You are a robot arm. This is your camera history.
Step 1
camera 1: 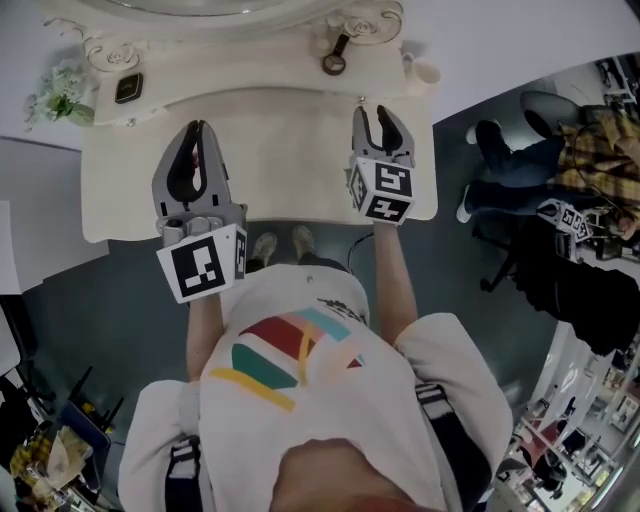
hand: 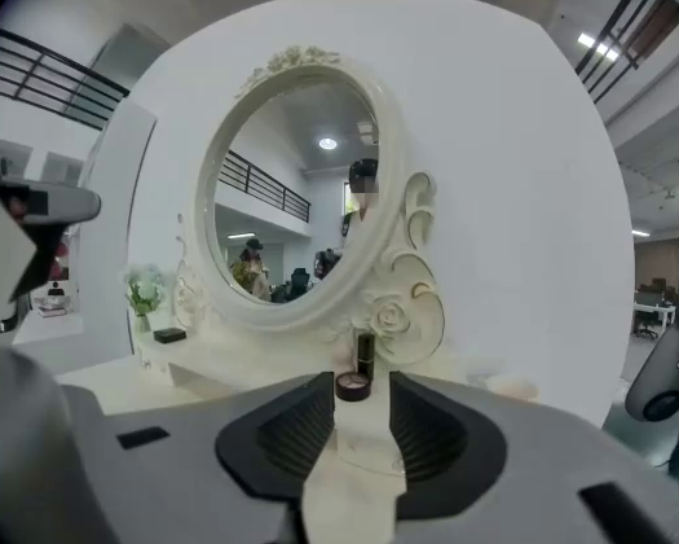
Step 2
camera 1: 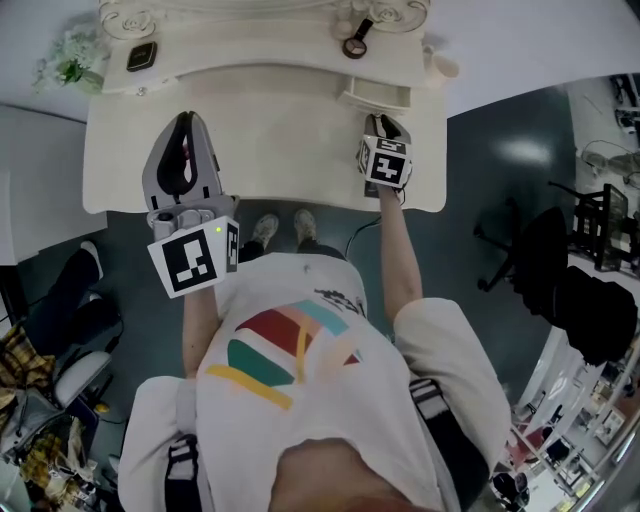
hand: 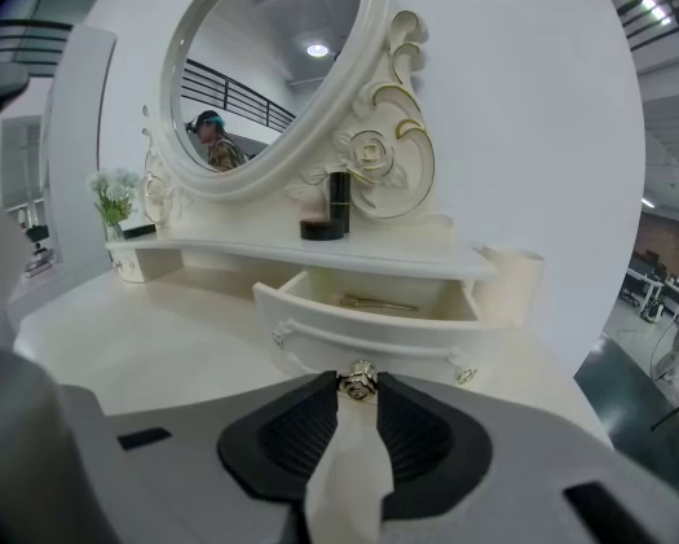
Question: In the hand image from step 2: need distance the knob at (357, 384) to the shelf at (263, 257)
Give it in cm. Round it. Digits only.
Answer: 15

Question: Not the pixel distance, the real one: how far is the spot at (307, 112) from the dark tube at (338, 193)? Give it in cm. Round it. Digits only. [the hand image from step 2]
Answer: 14

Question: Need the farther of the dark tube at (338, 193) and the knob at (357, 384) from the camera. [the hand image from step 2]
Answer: dark tube

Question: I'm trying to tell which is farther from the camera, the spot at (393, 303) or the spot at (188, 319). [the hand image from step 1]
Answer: spot at (188, 319)

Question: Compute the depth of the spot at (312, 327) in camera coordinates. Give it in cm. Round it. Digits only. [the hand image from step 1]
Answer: 34

